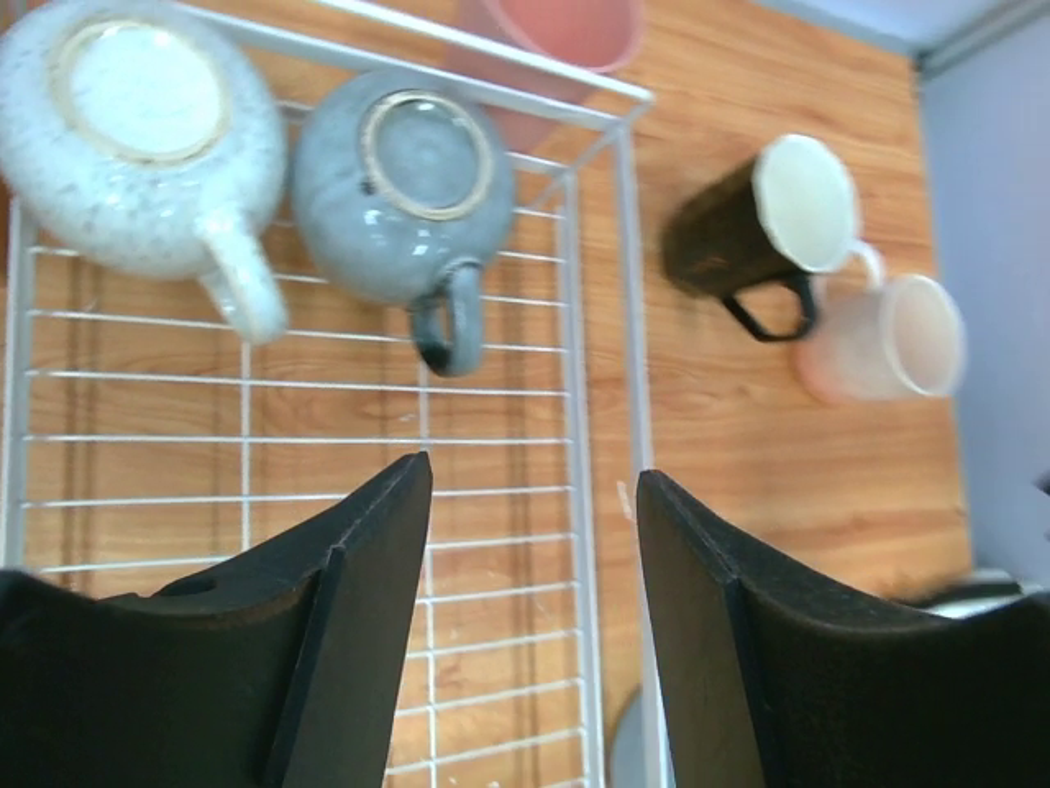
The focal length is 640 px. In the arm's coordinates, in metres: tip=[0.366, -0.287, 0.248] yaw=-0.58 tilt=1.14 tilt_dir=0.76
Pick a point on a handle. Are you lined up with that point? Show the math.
Handle: at (241, 286)
Going straight down, the gripper lands at: (348, 507)
Offset right in the image ≈ -0.066 m
Offset up in the image ≈ 0.075 m
Image right, in the arm's axes = (cos(yaw), sin(yaw)) = (cos(-0.58), sin(-0.58)) = (0.836, -0.548)
Image up, in the arm's axes = (-sin(yaw), cos(yaw)) = (0.548, 0.836)
Move = offset right × image right + offset up × image up = -0.066 × (0.836, -0.548) + 0.075 × (0.548, 0.836) = (-0.014, 0.099) m
Goal = tip + move = (0.366, -0.287) + (-0.014, 0.099) = (0.352, -0.188) m
Length of the move = √((-0.014)² + 0.099²) = 0.100 m
Lined up (within 0.02 m)? 0.100 ≥ 0.02, so no
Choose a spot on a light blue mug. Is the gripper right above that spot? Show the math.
Light blue mug: at (402, 176)
Going straight down, the gripper lands at: (348, 507)
Offset right in the image ≈ -0.015 m, ignoring height (the point only appears right of the landing spot because of the viewpoint)
Offset up in the image ≈ 0.122 m
Image right, in the arm's axes = (cos(yaw), sin(yaw)) = (cos(-0.58), sin(-0.58)) = (0.836, -0.548)
Image up, in the arm's axes = (-sin(yaw), cos(yaw)) = (0.548, 0.836)
Move = offset right × image right + offset up × image up = -0.015 × (0.836, -0.548) + 0.122 × (0.548, 0.836) = (0.054, 0.110) m
Goal = tip + move = (0.366, -0.287) + (0.054, 0.110) = (0.420, -0.177) m
Length of the move = √(0.054² + 0.110²) = 0.123 m
Lined up (within 0.02 m)? 0.123 ≥ 0.02, so no
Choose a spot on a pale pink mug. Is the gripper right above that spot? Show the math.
Pale pink mug: at (588, 33)
Going straight down, the gripper lands at: (348, 507)
Offset right in the image ≈ 0.079 m
Offset up in the image ≈ 0.241 m
Image right, in the arm's axes = (cos(yaw), sin(yaw)) = (cos(-0.58), sin(-0.58)) = (0.836, -0.548)
Image up, in the arm's axes = (-sin(yaw), cos(yaw)) = (0.548, 0.836)
Move = offset right × image right + offset up × image up = 0.079 × (0.836, -0.548) + 0.241 × (0.548, 0.836) = (0.198, 0.158) m
Goal = tip + move = (0.366, -0.287) + (0.198, 0.158) = (0.564, -0.129) m
Length of the move = √(0.198² + 0.158²) = 0.253 m
Lined up (within 0.02 m)? 0.253 ≥ 0.02, so no
